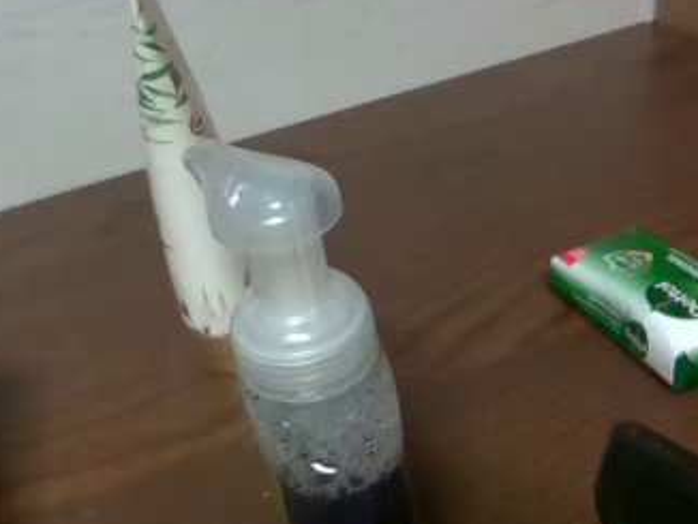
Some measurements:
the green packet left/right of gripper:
right
